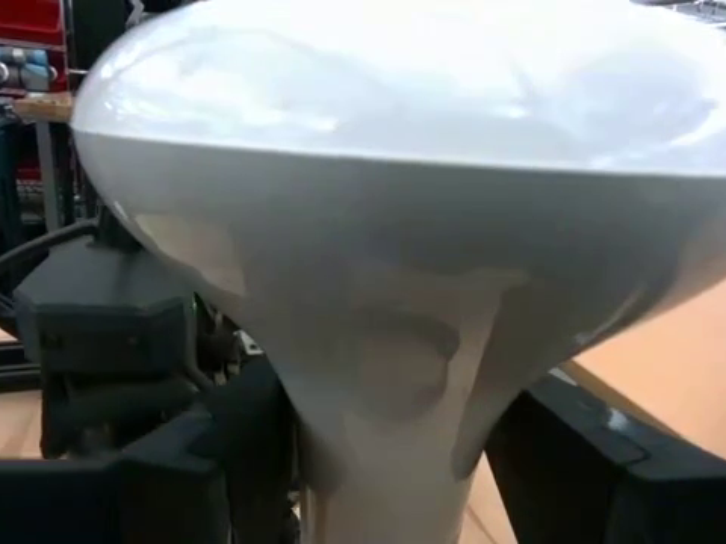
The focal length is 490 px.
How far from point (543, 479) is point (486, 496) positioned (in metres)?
0.388

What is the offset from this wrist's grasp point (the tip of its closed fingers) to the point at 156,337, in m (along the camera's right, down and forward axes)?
(-0.081, 0.005, 0.065)

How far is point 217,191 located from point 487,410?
1.92 inches

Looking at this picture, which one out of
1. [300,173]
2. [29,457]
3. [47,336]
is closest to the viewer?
[300,173]

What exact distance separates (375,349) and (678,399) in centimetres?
66.1

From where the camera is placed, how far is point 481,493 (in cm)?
42.4

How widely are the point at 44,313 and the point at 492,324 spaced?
162 millimetres

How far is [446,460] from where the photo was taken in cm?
7.8

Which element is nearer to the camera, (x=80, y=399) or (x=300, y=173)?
(x=300, y=173)

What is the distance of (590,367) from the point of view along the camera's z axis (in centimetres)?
63.5

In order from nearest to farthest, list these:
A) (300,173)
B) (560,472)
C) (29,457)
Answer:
(300,173) < (560,472) < (29,457)

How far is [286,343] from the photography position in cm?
6.5

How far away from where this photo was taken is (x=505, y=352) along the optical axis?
6.2 centimetres

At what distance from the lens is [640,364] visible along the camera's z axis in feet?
2.161

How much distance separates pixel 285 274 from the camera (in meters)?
0.055

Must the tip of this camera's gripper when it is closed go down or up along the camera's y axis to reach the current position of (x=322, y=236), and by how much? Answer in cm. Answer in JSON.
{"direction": "up", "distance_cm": 2.3}

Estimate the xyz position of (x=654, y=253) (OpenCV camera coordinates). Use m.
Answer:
(0.031, -0.002, 0.054)

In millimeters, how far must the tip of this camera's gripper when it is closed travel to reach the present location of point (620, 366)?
643

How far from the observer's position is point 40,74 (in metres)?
2.241

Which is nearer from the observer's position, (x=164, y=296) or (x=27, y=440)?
(x=164, y=296)

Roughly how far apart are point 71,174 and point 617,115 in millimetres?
2451

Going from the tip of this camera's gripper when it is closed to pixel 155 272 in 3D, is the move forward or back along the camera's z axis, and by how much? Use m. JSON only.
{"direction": "forward", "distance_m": 0.071}

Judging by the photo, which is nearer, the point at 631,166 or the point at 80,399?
the point at 631,166

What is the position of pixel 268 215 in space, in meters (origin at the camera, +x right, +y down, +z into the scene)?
(-0.010, -0.006, 0.052)

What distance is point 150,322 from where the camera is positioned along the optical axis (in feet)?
0.567

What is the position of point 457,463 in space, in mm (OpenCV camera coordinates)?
(15, 31, 79)
